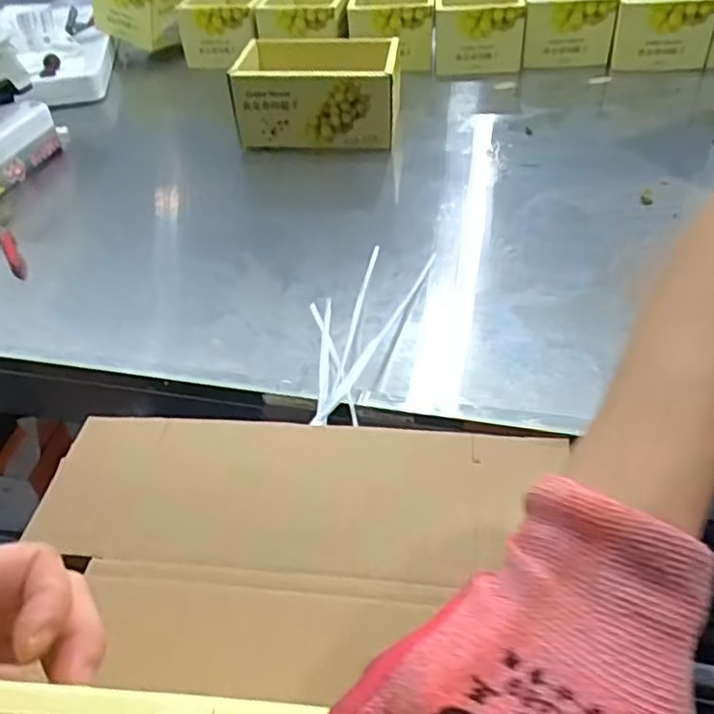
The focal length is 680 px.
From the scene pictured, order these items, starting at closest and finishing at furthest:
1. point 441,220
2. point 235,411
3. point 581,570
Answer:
point 581,570, point 235,411, point 441,220

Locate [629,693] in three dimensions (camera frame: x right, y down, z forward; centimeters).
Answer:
(7.0, 8.7, 18.2)

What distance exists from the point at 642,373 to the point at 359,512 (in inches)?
7.82

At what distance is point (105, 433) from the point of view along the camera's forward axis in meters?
0.447

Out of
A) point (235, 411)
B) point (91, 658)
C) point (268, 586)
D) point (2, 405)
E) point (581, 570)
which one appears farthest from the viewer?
point (2, 405)

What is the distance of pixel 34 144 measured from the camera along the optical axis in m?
0.976

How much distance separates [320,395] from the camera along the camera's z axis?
583mm

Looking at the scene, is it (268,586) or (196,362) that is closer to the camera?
(268,586)

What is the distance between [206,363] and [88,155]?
0.608 meters

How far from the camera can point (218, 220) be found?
0.836 meters

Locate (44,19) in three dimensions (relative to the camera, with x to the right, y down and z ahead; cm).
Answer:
(-62.1, -67.0, 131.0)

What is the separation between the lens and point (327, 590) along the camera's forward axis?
0.360m

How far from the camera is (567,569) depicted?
20.1cm

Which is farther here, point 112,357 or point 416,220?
point 416,220

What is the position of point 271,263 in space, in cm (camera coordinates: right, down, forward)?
(-9.8, -10.9, 78.0)

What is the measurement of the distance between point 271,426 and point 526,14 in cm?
95.5

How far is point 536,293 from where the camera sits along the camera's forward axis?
2.347 ft

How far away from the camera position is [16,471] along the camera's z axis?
1.276 m

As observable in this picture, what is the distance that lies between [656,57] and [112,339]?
37.89 inches

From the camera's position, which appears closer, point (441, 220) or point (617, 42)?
point (441, 220)

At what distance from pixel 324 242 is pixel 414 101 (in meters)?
0.401

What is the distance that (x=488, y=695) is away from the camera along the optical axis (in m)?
0.186

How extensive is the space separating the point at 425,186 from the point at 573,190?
0.191 metres
